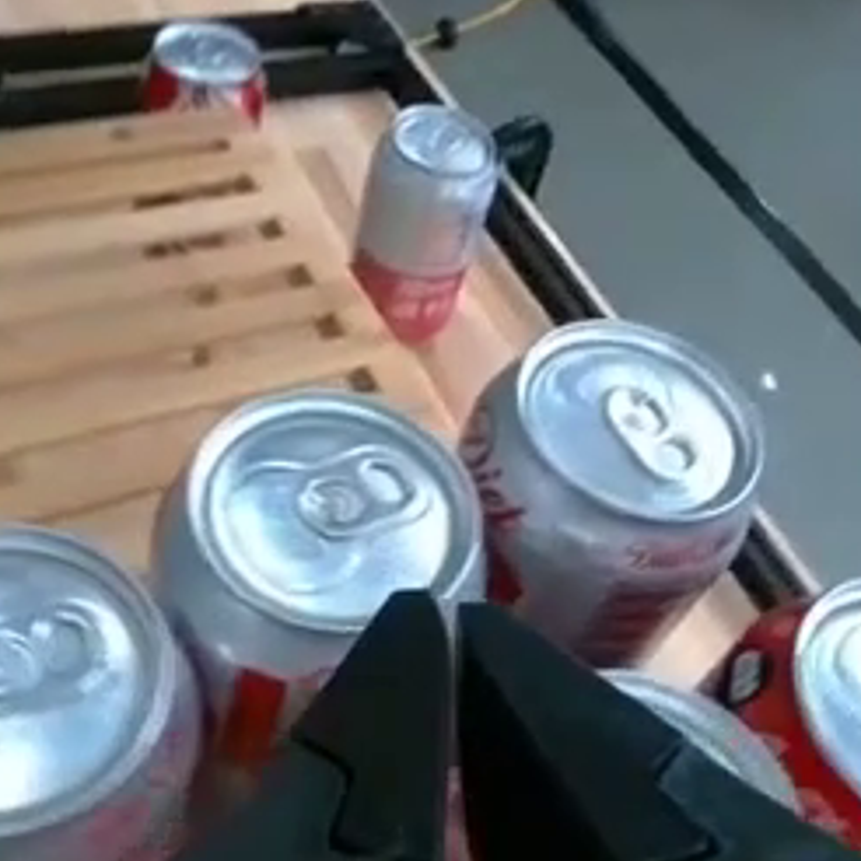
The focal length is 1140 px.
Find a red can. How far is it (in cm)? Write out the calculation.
Pixel: (201, 64)
Edge pixels: (149, 62), (264, 74)
Apparent size = sqrt((264 - 149)^2 + (74 - 62)^2) = 116 px
True size ≈ 5.8 cm
Depth = focal length * true size / apparent size = 1140 * 5.8 / 116 = 57.0 cm
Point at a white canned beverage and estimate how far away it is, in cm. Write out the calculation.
Pixel: (320, 512)
Edge pixels: (182, 635), (435, 442)
Apparent size = sqrt((435 - 182)^2 + (635 - 442)^2) = 318 px
True size ≈ 6.2 cm
Depth = focal length * true size / apparent size = 1140 * 6.2 / 318 = 22.2 cm
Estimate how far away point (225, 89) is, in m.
0.571
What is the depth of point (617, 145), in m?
2.319
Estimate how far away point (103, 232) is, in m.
0.419
